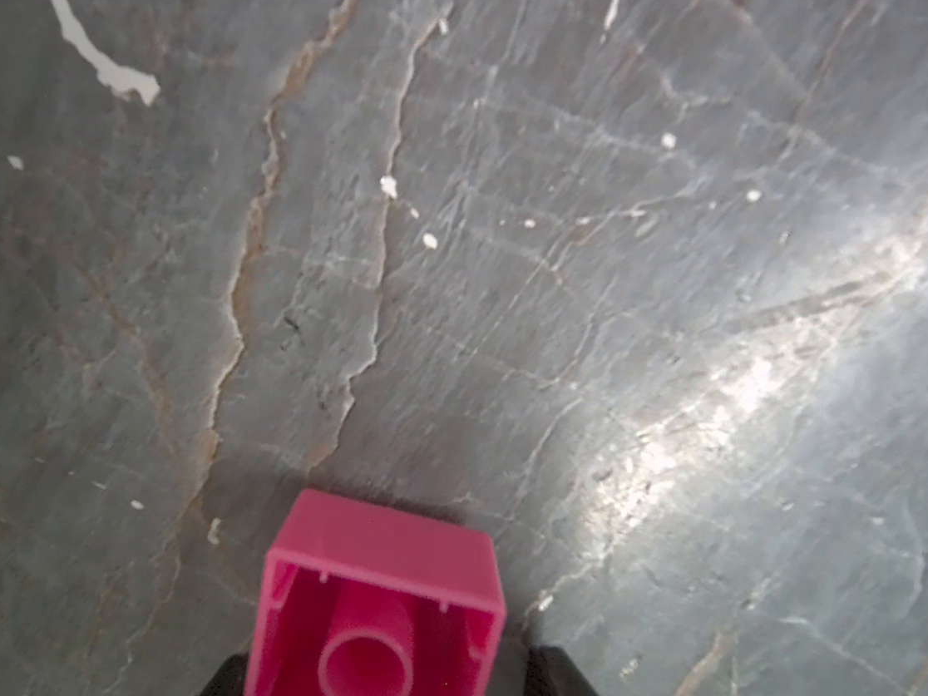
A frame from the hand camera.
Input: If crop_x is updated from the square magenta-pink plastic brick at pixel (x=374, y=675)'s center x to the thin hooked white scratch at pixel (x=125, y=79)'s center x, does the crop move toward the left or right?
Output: Left.
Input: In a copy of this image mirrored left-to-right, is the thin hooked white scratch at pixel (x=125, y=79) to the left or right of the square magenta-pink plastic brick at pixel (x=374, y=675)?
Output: Right.
